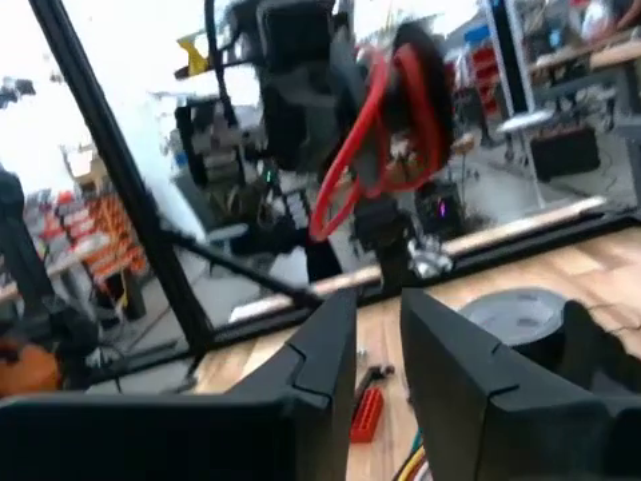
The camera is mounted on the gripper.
The distance from the camera to the surface at x=52, y=193 is 4.312 metres.
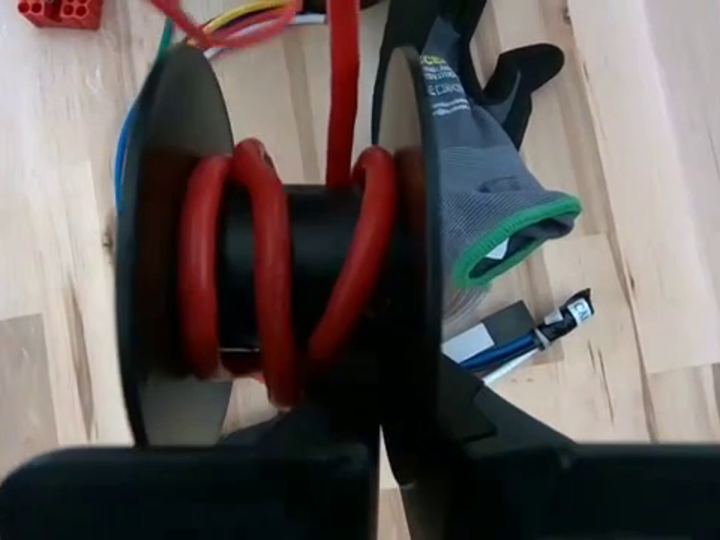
The distance from the camera to the surface at x=285, y=128 is 0.296 metres.
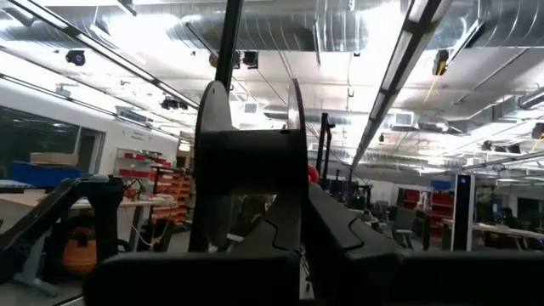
The distance from the camera to the surface at x=218, y=201 is 0.114 metres.
